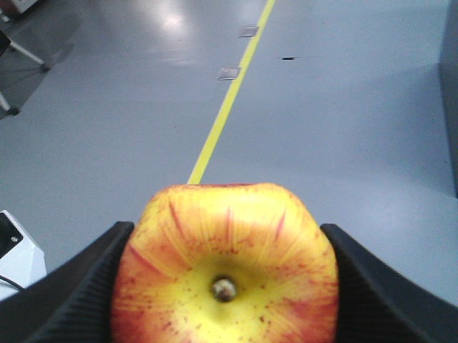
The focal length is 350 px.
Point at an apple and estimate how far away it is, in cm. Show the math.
Location: (226, 264)
Endpoints: (120, 263), (335, 263)
Size in the image = 335 - 120 = 215 px
Real size ≈ 6.1 cm
Depth = focal length · real size / size in the image = 350 · 6.1 / 215 = 9.9 cm
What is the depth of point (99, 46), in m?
2.816
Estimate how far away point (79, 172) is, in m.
1.847
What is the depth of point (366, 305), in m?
0.085
